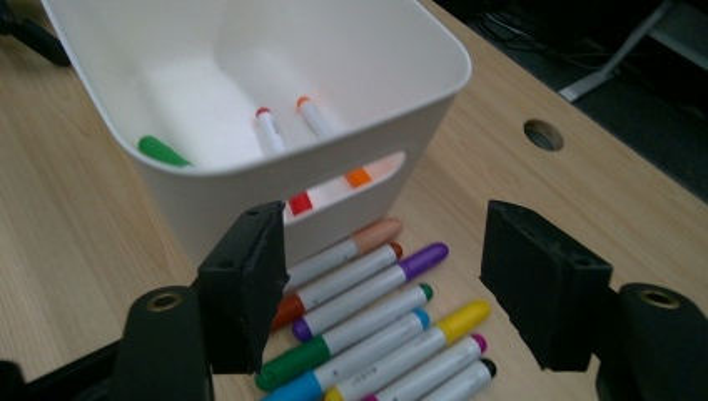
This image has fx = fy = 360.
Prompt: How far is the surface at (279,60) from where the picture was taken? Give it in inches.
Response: 14.5 inches

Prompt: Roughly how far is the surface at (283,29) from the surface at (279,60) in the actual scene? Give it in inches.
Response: 1.2 inches

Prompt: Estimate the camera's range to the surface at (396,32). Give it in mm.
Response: 242 millimeters

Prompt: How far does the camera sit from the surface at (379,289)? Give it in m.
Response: 0.259 meters

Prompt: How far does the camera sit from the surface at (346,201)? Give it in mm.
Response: 210 millimeters

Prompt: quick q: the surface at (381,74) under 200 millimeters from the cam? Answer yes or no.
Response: no

